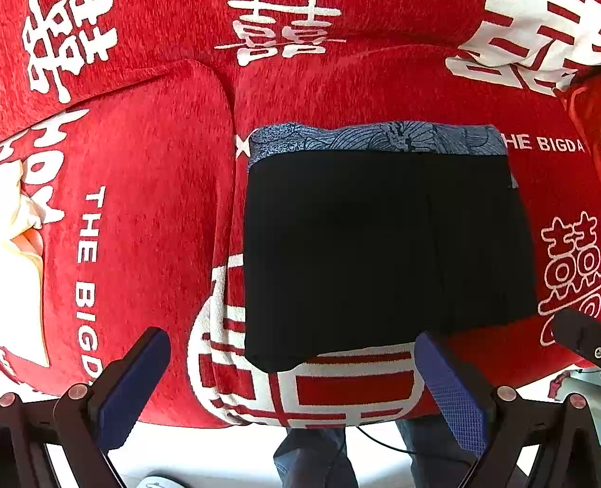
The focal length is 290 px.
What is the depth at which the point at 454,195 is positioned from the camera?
8.99 inches

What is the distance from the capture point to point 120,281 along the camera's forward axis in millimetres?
292

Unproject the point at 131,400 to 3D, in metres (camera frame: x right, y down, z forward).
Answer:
(-0.056, 0.053, 0.076)

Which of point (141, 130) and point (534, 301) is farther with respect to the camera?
point (141, 130)

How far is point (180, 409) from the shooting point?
29.2 cm

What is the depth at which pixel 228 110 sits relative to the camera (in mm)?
363

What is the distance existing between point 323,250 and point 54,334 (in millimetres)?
370

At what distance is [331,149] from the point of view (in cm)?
23.3

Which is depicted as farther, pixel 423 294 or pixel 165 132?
pixel 165 132

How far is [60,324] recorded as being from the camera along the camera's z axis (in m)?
0.277

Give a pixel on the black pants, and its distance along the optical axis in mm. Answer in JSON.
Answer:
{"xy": [383, 249], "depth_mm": 224}

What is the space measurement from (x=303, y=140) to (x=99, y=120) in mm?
354

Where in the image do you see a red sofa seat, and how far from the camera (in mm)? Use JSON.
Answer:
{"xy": [155, 216], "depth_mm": 314}

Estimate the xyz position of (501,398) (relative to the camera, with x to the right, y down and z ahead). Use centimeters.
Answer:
(6.0, 4.6, 6.3)

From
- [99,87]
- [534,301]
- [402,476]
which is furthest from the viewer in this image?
[402,476]

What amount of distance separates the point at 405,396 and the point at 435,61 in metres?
0.454

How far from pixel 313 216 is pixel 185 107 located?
0.272 metres

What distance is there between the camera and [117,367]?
3.08 inches

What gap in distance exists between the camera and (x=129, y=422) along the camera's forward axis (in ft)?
0.233
